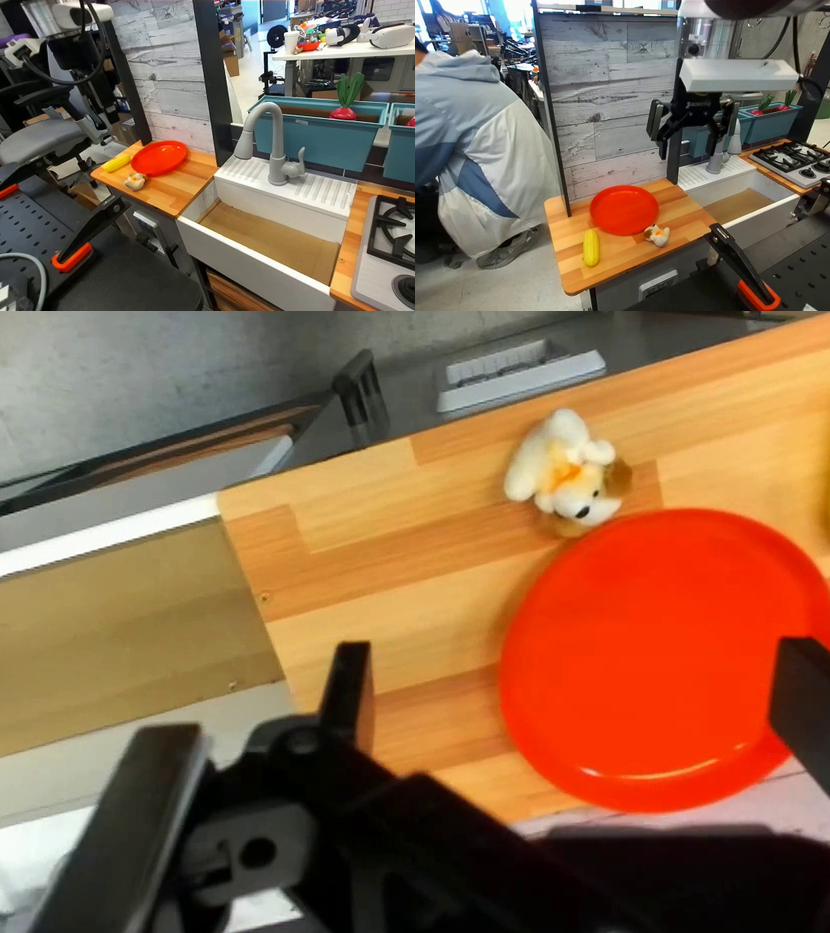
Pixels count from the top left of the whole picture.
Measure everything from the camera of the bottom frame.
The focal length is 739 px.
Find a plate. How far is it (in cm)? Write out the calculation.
Position in the image: (662, 664)
Edges: (590, 802), (736, 514)
Apparent span = √((736 − 590)² + (802 − 514)²) = 323 px
Real span ≈ 18.5 cm
Distance = focal length × real span ÷ apparent span = 739 × 18.5 ÷ 323 = 42.3 cm
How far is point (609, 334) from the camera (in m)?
0.58
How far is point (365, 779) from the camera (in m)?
0.11
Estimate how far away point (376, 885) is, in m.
0.10
